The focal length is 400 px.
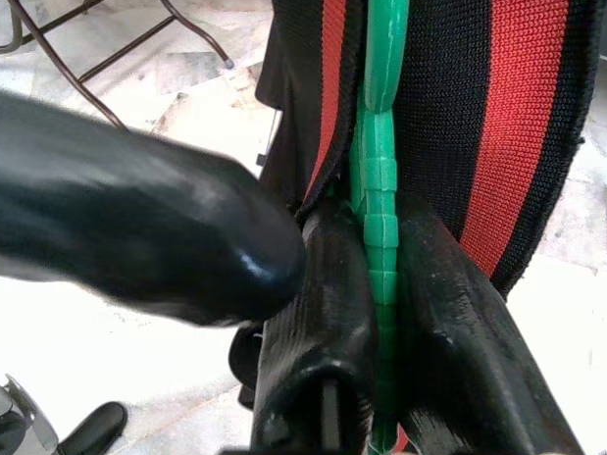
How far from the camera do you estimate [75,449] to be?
63.0cm

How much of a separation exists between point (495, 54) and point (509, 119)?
0.044ft

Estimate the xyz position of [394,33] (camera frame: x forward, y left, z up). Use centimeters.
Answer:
(6.3, -1.5, 3.1)

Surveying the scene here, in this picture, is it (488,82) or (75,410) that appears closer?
(488,82)

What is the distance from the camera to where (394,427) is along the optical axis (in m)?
0.07

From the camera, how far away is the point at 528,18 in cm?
7.4

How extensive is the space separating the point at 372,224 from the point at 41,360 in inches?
34.23

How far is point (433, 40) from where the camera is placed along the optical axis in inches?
3.15

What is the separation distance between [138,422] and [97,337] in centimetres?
18.3

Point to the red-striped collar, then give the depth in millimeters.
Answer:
(532,123), 81 millimeters

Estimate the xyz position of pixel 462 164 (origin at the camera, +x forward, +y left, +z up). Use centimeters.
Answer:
(9.0, -3.6, 1.4)

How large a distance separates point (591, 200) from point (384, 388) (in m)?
1.22

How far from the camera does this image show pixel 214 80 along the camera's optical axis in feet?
3.80

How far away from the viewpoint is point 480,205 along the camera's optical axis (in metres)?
0.09

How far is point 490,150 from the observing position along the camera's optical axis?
87mm

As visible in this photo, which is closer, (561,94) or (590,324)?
(561,94)

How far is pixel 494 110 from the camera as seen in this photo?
0.274 feet

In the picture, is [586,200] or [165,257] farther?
[586,200]
